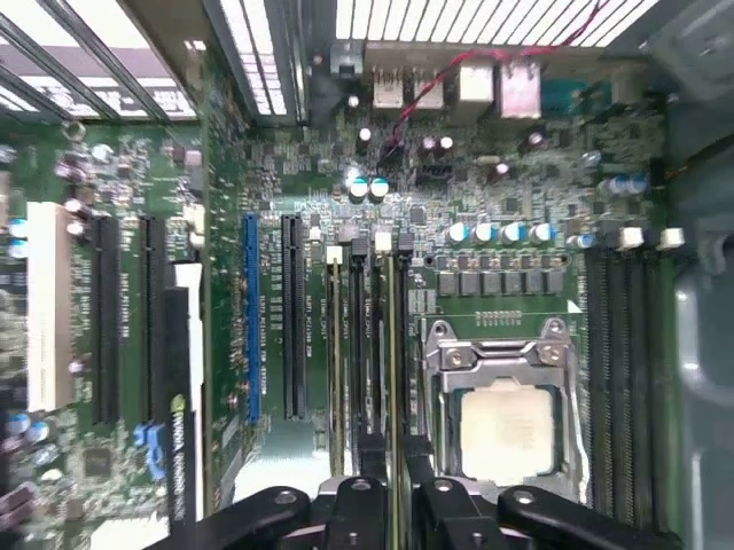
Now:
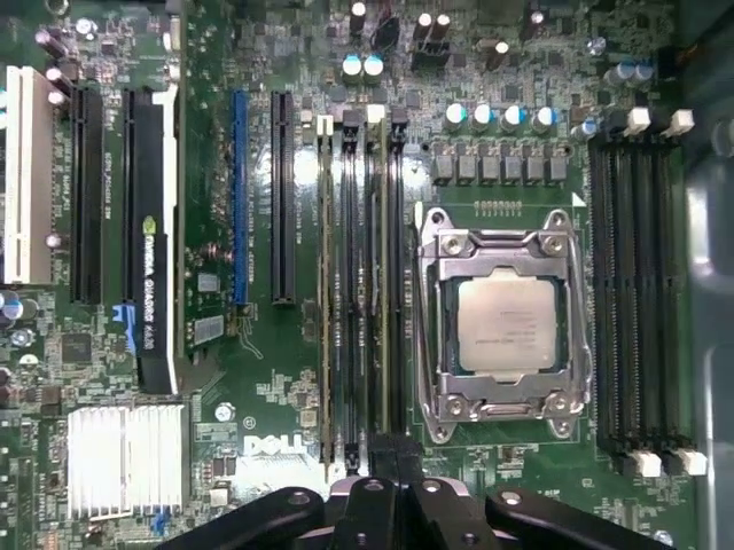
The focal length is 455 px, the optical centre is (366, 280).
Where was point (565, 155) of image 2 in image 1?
[562, 264]
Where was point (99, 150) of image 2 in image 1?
[115, 270]
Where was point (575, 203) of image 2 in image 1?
[571, 310]
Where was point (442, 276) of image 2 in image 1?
[445, 389]
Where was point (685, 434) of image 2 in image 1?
[674, 531]
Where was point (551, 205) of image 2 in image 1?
[548, 313]
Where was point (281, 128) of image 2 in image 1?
[292, 252]
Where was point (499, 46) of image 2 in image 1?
[499, 167]
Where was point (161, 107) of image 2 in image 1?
[186, 290]
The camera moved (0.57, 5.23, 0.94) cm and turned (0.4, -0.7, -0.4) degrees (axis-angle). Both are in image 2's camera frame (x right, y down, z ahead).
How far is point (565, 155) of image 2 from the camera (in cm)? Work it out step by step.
Same point in image 1: (562, 264)
Lens distortion: small
With the camera's turn undone = (562, 264) rotated by (-0.4, 0.7, 0.4) degrees = (569, 268)
Shift in y = 268 − 155 = 113 px
Pixels from centre = 268 − 280 = -12 px
Depth = (focal length × move down − pixels from centre × move ahead) / shift = (455 × 5.23 − (-12) × 0.94) / 113 = (2379.65 − (-11.28)) / 113 = 2390.93 / 113 = 21.2 cm
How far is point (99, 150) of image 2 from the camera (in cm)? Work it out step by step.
Same point in image 1: (115, 270)
Lens distortion: small
With the camera's turn undone = (115, 270) rotated by (-0.4, 0.7, 0.4) degrees = (122, 272)
Shift in y = 272 − 150 = 122 px
Pixels from centre = 272 − 280 = -8 px
Depth = (focal length × move down − pixels from centre × move ahead) / shift = (455 × 5.23 − (-8) × 0.94) / 122 = (2379.65 − (-7.52)) / 122 = 2387.17 / 122 = 19.6 cm
